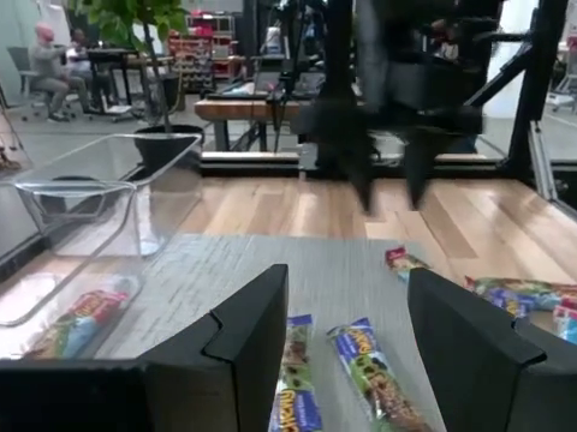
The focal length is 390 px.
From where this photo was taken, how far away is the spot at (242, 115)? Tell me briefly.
Approximately 182.7 centimetres.
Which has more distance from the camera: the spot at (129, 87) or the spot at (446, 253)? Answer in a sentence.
The spot at (129, 87) is the farther one.
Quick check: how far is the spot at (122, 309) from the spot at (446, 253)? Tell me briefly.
Looks like 36.9 centimetres.
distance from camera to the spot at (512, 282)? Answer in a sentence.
It's roughly 38.3 centimetres from the lens.
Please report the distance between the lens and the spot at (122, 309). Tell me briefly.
39.4 centimetres from the camera.
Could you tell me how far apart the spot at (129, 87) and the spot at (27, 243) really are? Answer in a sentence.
I'd say 473.2 centimetres.
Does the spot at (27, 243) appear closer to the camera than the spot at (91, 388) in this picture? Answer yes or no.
No
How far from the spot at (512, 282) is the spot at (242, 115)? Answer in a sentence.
I get 160.2 centimetres.
